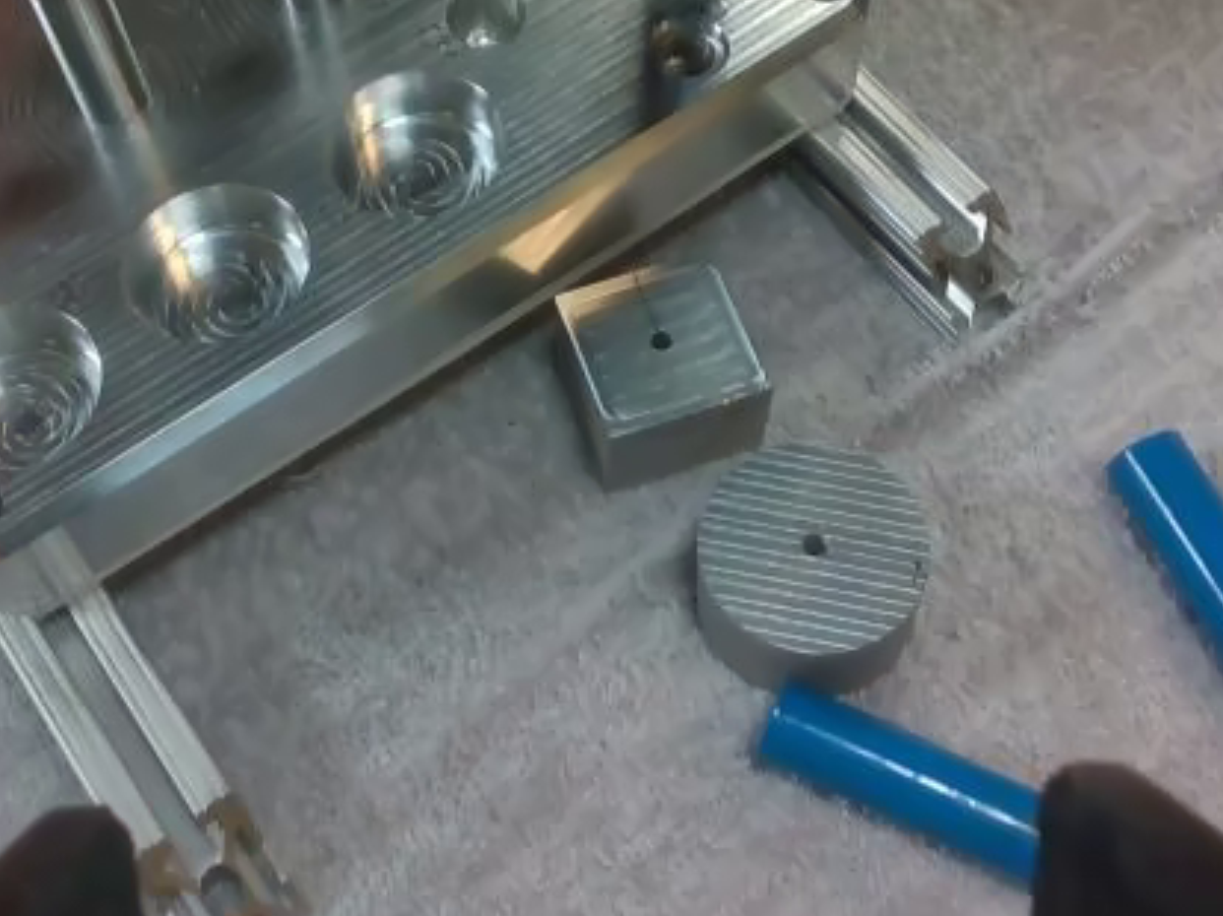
I need the width of the grey square block. 0.041 m
I want to know how far the grey square block is from the camera. 0.404 m
Do you know how wide the round ribbed metal disc is? 0.047 m
